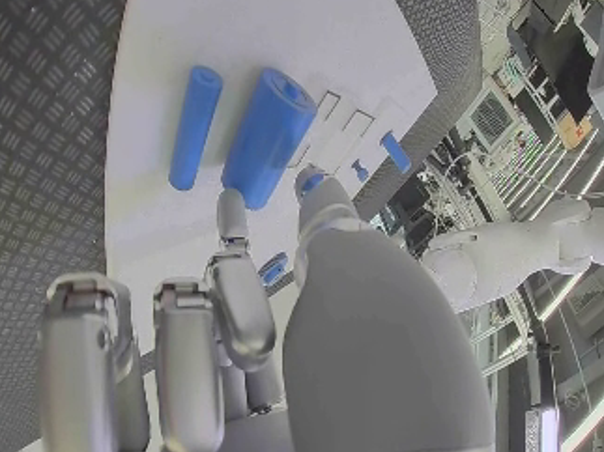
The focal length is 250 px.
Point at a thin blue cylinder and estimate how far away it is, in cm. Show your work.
Pixel: (193, 126)
Endpoints: (181, 190), (208, 68)
Apparent size = √((208 − 181)² + (190 − 68)²) = 125 px
Actual size ≈ 4.9 cm
Distance = focal length × actual size / apparent size = 250 × 4.9 / 125 = 9.8 cm
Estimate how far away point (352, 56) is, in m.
0.146
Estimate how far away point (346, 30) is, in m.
0.126
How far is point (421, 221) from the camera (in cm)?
155.9
